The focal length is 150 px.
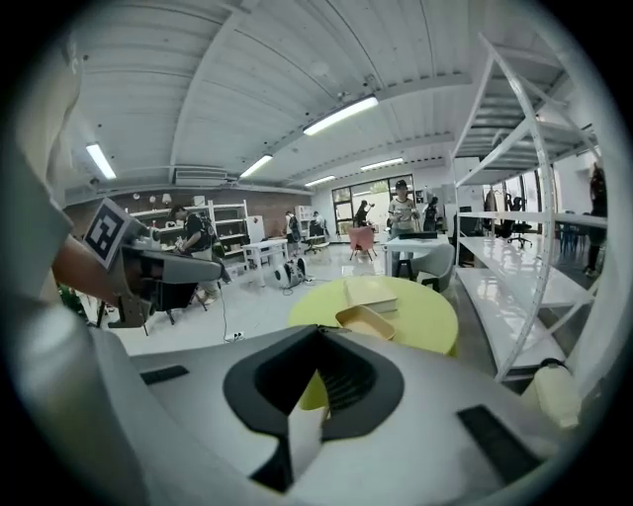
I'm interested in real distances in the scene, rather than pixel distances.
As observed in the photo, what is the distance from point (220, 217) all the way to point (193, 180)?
4.179 feet

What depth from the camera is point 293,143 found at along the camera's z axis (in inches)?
102.94

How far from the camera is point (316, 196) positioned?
5480 mm

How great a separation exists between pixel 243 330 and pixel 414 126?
451.8 cm

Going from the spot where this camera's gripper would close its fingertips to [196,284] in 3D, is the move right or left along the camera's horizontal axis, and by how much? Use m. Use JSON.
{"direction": "left", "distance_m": 0.160}

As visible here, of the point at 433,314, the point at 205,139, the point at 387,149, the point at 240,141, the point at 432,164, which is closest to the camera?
the point at 433,314

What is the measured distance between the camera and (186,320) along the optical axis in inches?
62.38

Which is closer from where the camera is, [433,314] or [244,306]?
[433,314]

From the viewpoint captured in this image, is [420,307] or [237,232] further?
[237,232]

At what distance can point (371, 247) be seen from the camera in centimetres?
360.8

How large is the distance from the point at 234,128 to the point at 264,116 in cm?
59.9

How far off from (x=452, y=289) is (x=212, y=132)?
4.53 m

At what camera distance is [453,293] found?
1.53m

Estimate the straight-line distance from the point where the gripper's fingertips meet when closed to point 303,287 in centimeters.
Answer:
251.3

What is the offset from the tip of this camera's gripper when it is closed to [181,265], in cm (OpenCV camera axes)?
(-15.2, -3.4, 3.1)

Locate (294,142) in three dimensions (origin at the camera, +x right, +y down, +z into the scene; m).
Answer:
(-0.477, -2.130, 2.585)

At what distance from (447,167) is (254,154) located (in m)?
5.52

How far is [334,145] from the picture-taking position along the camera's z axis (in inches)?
125.03

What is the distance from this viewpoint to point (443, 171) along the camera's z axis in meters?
3.53

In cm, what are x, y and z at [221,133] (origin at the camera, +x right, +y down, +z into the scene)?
(-173.0, -206.3, 197.4)

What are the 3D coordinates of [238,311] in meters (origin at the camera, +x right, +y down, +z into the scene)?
(-1.112, 0.876, 1.859)

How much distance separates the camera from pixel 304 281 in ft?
9.16

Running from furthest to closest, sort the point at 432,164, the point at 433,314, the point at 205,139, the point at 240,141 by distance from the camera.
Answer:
1. the point at 432,164
2. the point at 240,141
3. the point at 205,139
4. the point at 433,314

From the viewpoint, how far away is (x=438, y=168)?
3.60 meters

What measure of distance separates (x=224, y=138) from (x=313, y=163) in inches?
103.82

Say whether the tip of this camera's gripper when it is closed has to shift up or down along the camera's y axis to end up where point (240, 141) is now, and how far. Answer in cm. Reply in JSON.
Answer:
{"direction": "up", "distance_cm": 220.5}

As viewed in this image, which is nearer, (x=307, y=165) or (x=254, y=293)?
(x=254, y=293)
